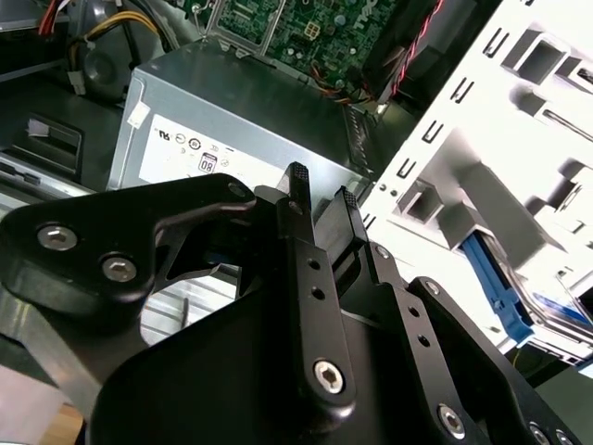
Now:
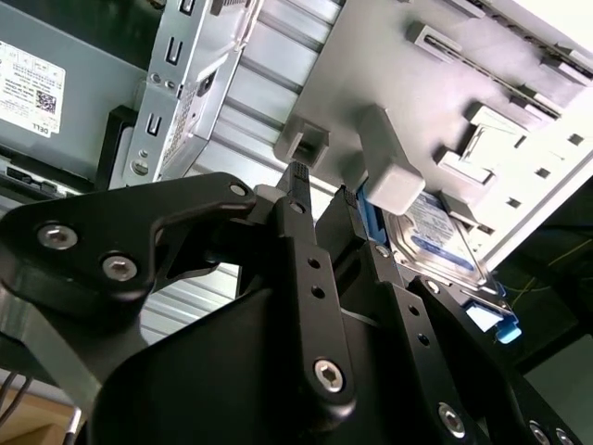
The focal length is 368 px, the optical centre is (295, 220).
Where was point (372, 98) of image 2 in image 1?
[478, 158]
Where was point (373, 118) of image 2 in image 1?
[482, 175]
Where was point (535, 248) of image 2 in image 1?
hidden
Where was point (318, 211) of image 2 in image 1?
[410, 253]
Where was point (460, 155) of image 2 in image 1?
[556, 208]
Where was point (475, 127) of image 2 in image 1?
[574, 184]
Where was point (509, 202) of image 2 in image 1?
[588, 245]
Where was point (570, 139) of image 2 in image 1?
out of view
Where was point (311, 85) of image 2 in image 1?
hidden
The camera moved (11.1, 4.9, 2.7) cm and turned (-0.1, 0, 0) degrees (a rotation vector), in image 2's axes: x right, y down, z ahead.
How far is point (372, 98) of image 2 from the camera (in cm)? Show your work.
Match in image 1: (478, 158)
Lens distortion: small
With the camera's turn undone = (478, 158) rotated by (0.1, 0, 0) degrees = (478, 157)
Shift in x = 478 - 372 = 106 px
Pixels from centre = 478 - 295 = 183 px
Depth = (focal length * move right - pixels from centre * move ahead) / shift = (368 * 11.1 - 183 * 2.7) / 106 = (4084.8 - 494.1) / 106 = 3590.7 / 106 = 33.9 cm
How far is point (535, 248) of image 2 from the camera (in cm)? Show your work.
Match in image 1: hidden, so can't triangulate
Depth: about 136.0 cm
